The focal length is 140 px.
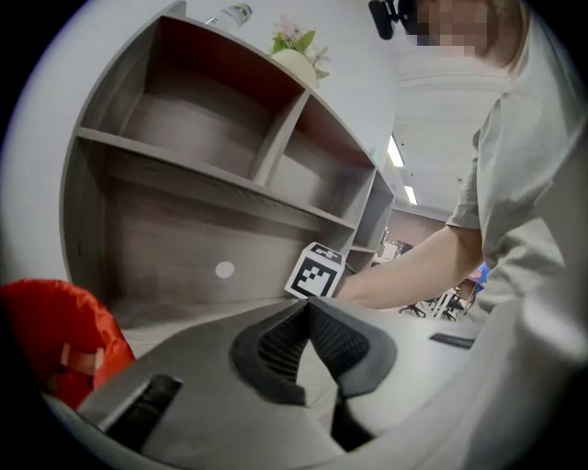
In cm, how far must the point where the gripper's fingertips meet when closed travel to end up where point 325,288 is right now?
7.8

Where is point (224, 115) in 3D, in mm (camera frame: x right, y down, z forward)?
(-162, -254, 225)

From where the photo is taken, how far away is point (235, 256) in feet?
1.153

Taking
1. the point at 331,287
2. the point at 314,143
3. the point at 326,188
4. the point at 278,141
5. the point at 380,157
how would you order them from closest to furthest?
the point at 331,287
the point at 278,141
the point at 314,143
the point at 326,188
the point at 380,157

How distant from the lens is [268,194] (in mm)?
220

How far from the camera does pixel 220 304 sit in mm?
354

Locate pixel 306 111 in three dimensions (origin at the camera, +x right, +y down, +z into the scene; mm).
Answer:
(15, -269, 250)

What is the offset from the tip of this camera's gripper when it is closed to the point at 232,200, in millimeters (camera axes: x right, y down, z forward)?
(-162, -127, 188)

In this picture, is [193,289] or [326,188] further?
[326,188]

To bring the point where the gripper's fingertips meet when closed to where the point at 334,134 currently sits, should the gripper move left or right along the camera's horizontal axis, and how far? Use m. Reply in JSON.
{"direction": "right", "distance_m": 0.082}

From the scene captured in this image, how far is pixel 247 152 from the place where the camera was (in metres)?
0.284

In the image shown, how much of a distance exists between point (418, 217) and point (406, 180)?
1.814m

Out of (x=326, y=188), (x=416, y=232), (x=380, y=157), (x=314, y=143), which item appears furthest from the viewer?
(x=416, y=232)

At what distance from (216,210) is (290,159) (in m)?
0.237

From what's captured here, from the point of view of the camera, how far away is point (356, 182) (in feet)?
1.446

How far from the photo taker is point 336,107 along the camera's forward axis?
0.384 metres

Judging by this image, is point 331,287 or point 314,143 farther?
point 314,143

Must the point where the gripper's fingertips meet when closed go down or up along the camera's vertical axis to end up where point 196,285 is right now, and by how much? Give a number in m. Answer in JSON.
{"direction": "down", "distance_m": 0.088}

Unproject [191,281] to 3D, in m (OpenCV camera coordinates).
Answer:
(-0.277, 0.126, 0.292)

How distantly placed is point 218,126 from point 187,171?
116 millimetres

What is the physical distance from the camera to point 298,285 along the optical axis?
18.8cm

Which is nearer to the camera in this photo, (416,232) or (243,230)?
(243,230)

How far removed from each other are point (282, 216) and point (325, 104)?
0.967ft

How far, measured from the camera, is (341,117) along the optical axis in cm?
40.5

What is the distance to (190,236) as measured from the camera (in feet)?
0.884

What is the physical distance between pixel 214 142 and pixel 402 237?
5393 mm

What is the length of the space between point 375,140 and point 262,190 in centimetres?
68.2
